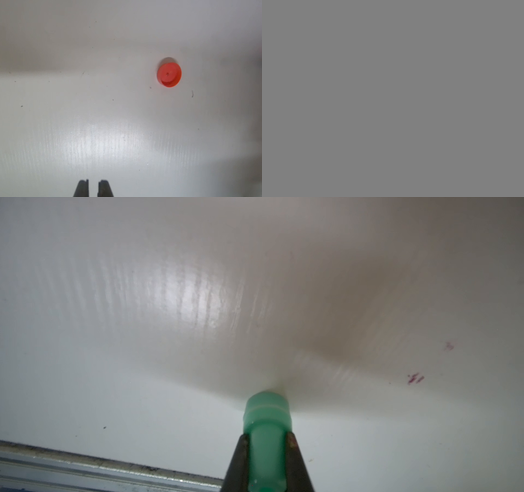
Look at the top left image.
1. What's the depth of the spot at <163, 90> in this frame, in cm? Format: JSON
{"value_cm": 20.7}
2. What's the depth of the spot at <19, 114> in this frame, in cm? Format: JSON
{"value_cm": 15.3}
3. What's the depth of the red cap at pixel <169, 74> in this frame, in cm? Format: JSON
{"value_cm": 20.2}
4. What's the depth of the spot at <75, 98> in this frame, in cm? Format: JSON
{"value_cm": 17.1}
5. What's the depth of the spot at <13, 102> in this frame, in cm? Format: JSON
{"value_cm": 14.8}
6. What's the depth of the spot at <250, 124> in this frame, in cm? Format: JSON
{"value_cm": 26.6}
